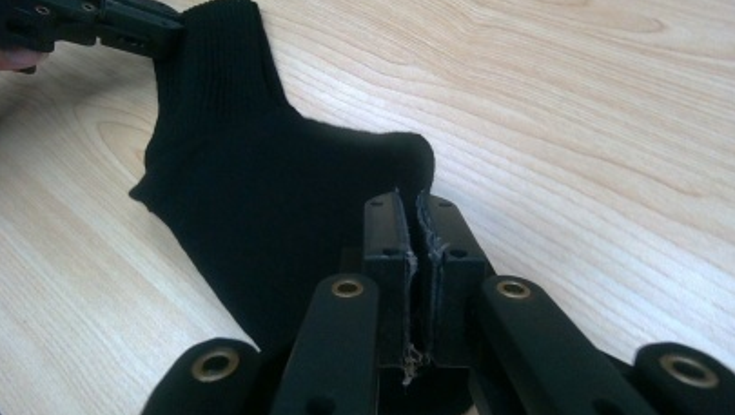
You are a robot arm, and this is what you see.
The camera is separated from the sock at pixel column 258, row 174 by 20 cm.
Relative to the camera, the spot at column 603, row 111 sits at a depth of 20 cm.
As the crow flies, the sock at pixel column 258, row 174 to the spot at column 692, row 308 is 20 cm.
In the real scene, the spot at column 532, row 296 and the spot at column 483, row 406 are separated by 2 cm, point to point.
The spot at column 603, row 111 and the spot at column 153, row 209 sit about 24 cm from each other.
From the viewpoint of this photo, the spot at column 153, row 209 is 20 cm away.
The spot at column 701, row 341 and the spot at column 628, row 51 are 15 cm apart.
